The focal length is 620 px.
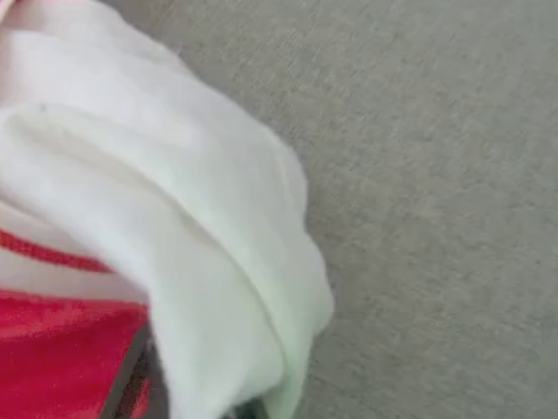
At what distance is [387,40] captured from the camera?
21.5 centimetres

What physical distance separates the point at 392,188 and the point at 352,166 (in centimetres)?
1.3

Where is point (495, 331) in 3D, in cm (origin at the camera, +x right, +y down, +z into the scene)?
(5.5, 3.2, 17.0)

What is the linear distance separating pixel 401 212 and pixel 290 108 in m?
0.045

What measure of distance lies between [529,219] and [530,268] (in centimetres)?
1.5

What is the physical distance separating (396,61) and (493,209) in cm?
5.7

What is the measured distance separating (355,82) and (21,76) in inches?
4.34

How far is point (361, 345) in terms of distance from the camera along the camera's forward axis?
6.36 inches

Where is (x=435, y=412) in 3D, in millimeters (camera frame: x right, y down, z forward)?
(38, 50, 157)

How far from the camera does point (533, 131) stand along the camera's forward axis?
205 mm

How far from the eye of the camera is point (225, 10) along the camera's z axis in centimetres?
21.0

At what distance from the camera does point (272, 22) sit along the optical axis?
211 mm

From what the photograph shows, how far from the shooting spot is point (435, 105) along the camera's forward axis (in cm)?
20.4

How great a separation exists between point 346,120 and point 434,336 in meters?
0.069

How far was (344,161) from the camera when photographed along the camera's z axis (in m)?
0.187

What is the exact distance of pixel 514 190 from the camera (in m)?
0.192

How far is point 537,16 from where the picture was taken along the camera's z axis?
0.769 feet

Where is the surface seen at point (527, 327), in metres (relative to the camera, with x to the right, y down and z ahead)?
(0.064, 0.031, 0.172)
